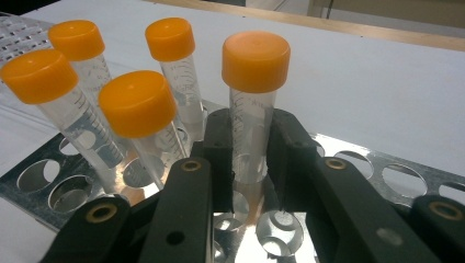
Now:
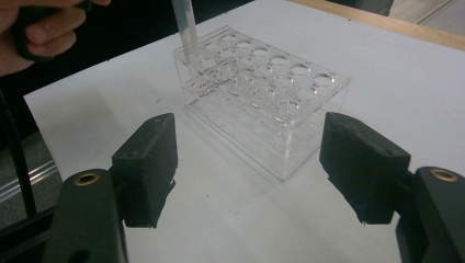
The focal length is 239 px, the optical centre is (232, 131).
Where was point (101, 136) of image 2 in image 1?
out of view
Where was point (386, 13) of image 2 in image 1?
[244, 5]
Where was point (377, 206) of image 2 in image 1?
on the gripper
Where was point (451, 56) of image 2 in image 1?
[221, 18]
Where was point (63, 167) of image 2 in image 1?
out of view
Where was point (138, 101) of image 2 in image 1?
out of view
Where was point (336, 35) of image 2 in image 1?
[140, 15]
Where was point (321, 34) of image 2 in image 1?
[127, 16]
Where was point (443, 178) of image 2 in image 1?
on the gripper
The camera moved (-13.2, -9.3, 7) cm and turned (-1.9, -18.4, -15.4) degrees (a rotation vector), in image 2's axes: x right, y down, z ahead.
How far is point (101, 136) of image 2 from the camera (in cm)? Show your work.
Match in image 1: out of view, so can't triangulate
Depth by eye: about 27.2 cm
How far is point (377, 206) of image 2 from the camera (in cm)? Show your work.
Match in image 1: it moves with the camera, so can't triangulate
Depth by eye: about 7.6 cm
